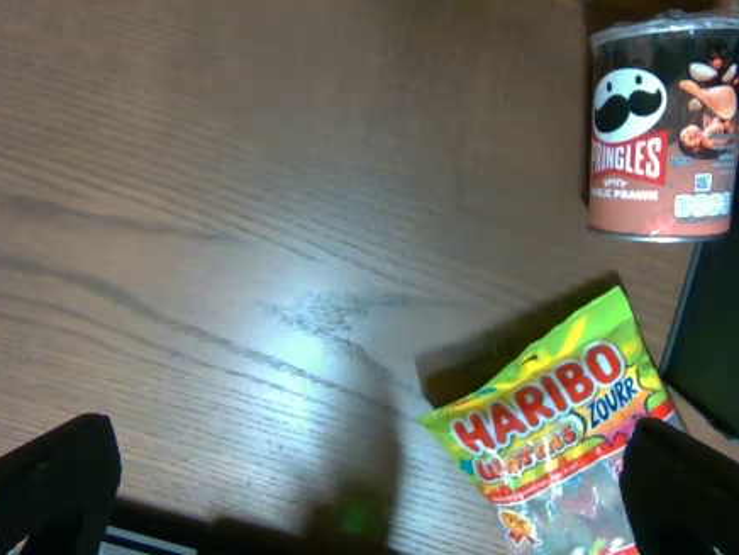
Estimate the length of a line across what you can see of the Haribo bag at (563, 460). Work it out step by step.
Real span ≈ 12.3 cm
Opposite edges: (497, 506), (665, 391)
Span in the image = √((665 - 497)² + (506 - 391)²) = 204 px
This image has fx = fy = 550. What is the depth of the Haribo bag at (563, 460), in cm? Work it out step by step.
Distance from the camera = focal length · real span / span in the image = 550 · 12.3 / 204 = 33.2 cm
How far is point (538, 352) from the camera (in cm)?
32.4
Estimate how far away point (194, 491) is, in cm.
37.8
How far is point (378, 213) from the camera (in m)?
0.332
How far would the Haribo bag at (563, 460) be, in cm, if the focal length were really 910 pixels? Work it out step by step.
Distance from the camera = focal length · real span / span in the image = 910 · 12.3 / 204 = 54.9 cm
